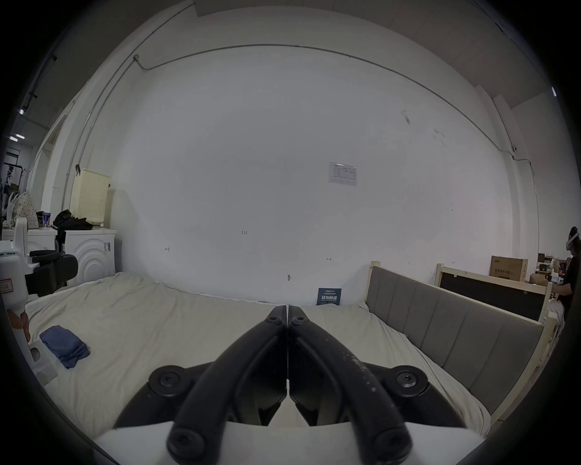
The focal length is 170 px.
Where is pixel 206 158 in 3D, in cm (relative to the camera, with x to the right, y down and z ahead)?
(-64.9, -57.2, 114.6)

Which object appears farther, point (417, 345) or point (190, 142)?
point (190, 142)

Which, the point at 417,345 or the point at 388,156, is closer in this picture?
the point at 417,345

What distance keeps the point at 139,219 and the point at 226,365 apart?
1.680m

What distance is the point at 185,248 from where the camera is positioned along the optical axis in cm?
113.7

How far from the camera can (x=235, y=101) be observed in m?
1.142

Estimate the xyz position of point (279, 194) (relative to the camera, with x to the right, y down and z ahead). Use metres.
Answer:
(-0.077, -0.272, 1.184)

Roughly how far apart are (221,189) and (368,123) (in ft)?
4.474

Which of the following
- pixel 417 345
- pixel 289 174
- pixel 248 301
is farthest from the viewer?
pixel 289 174

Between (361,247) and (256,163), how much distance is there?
0.994 m

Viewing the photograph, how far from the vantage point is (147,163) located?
1.109 meters

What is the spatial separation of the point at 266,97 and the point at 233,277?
1475 mm

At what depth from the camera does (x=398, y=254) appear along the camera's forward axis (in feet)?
4.051

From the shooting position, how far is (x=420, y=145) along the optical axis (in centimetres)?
126.4

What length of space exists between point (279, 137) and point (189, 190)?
2.611 feet

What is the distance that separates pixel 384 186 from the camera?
1236 mm

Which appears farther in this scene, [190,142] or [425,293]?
[190,142]

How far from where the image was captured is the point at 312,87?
1.181 m

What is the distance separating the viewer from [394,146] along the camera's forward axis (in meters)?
1.244

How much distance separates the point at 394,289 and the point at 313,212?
0.731 meters

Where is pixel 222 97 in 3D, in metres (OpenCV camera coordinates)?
(-0.600, -1.199, 1.131)

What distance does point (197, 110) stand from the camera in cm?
112.2

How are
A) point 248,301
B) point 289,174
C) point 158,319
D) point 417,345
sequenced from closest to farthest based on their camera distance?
point 417,345 → point 158,319 → point 248,301 → point 289,174
